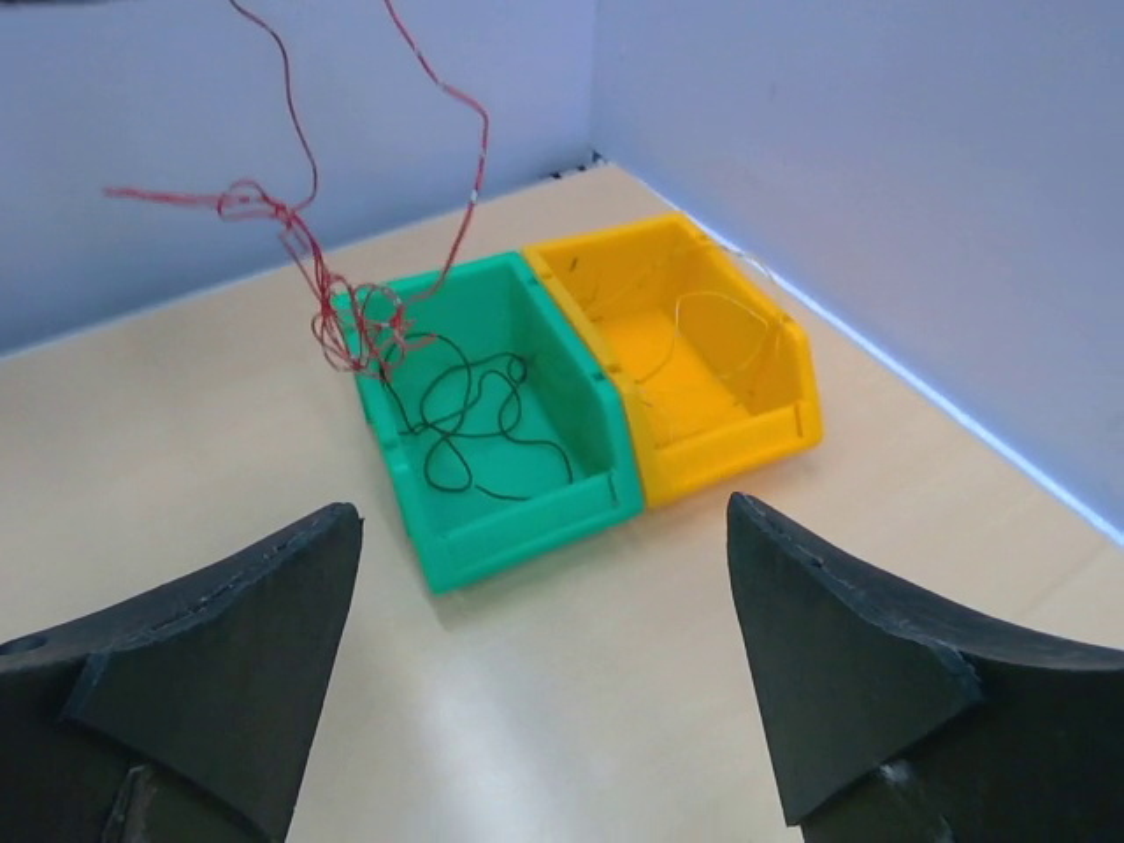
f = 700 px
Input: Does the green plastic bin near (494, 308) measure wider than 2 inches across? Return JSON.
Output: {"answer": true}
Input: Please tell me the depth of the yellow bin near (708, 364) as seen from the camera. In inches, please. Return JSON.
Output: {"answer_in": 18.7}
